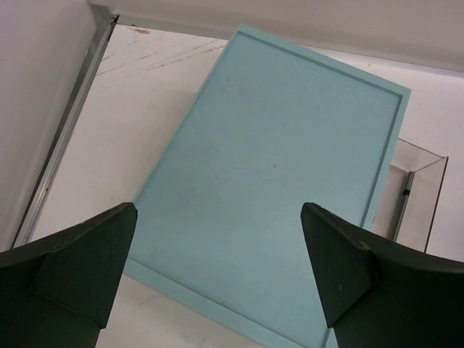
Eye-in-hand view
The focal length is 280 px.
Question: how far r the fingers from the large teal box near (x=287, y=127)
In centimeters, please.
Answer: 19.7

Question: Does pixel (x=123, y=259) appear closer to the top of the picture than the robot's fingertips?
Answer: no

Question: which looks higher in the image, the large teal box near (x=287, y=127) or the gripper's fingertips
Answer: the large teal box near (x=287, y=127)

